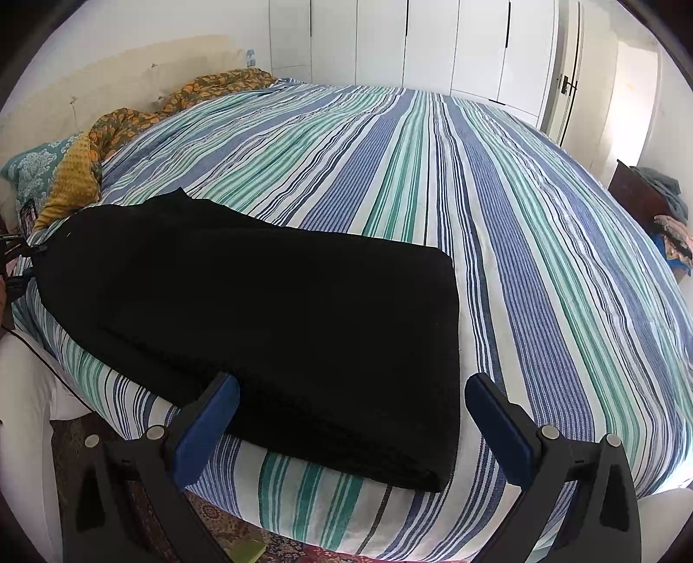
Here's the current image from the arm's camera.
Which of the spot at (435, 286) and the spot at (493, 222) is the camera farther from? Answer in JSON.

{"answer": "spot at (493, 222)"}

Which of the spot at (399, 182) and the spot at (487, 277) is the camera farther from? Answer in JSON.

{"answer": "spot at (399, 182)"}

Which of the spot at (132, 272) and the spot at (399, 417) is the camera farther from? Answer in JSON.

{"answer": "spot at (132, 272)"}

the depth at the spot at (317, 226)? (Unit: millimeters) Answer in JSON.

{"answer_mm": 254}

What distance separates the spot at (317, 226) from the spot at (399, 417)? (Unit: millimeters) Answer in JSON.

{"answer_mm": 197}

